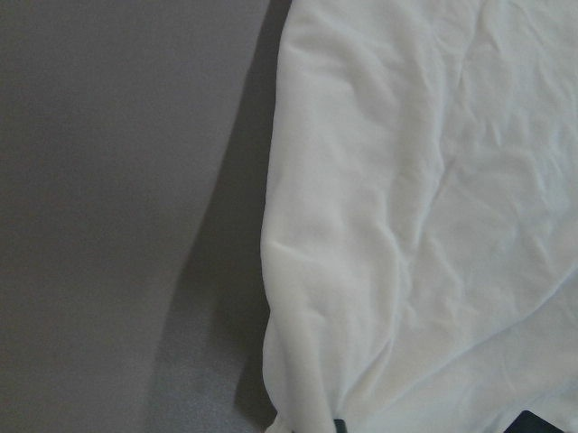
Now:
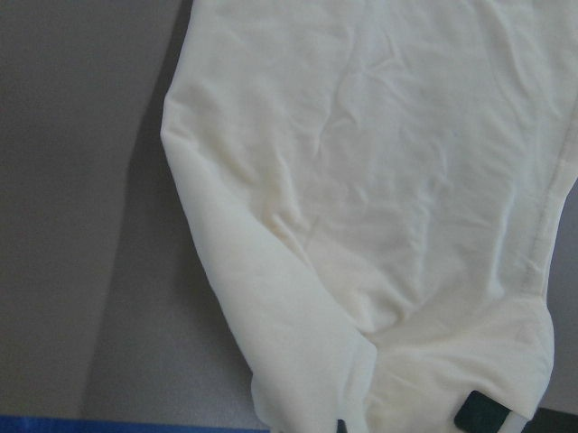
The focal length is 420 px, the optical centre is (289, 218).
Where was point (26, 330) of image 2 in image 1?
out of view
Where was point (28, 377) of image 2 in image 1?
out of view
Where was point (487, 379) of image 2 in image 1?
out of view
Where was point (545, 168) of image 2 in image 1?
out of view
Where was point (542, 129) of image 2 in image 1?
out of view
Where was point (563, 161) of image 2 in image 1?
out of view
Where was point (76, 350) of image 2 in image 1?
out of view
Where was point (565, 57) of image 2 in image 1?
out of view
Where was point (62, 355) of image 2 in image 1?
out of view
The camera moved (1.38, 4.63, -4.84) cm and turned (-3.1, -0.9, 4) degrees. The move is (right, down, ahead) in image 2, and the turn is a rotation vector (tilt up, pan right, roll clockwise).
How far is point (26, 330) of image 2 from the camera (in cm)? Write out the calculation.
Same point in image 1: out of view, so can't triangulate
Estimated depth ≈ 19.8 cm
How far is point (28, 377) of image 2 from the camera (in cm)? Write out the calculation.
Same point in image 1: out of view, so can't triangulate
Estimated depth ≈ 20.1 cm
